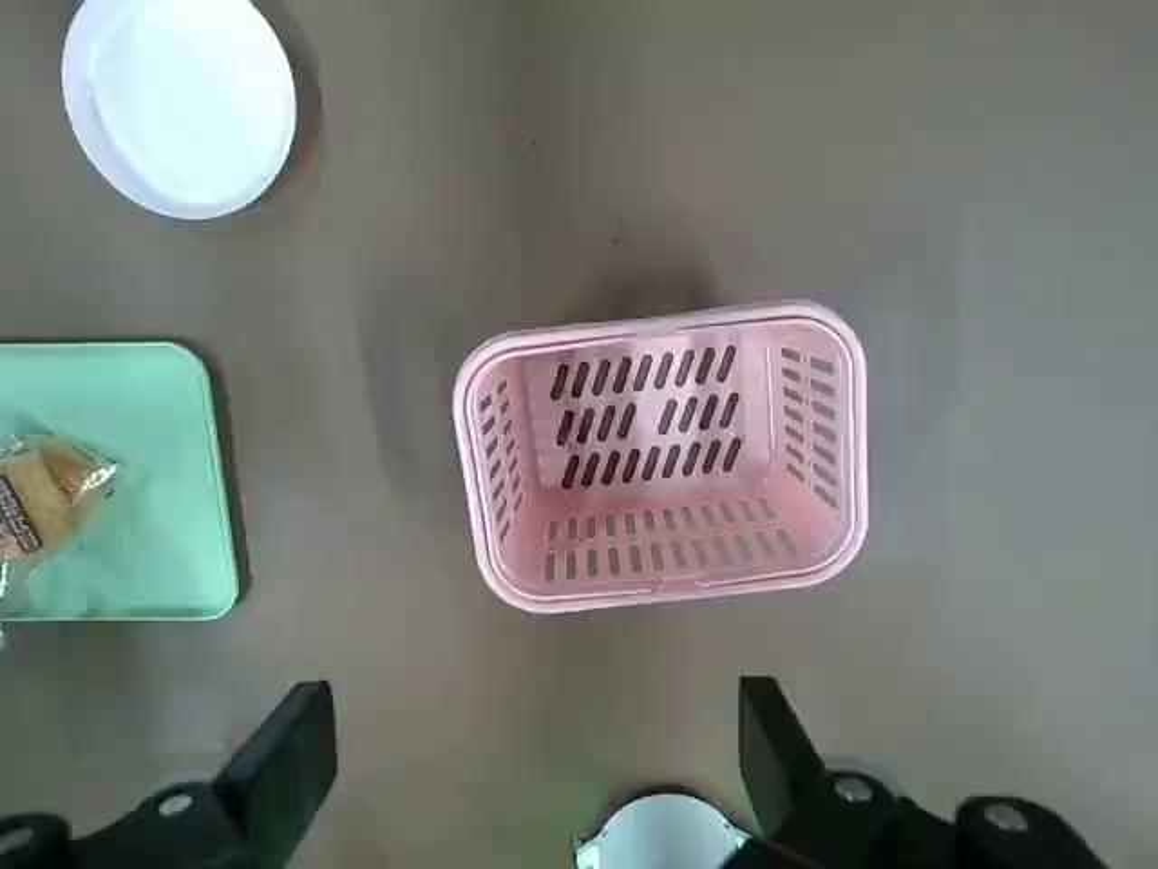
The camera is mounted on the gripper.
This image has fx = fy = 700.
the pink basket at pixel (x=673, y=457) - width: 19 cm
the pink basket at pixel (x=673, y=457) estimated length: 27 cm
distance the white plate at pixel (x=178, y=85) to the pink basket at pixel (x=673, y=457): 51 cm
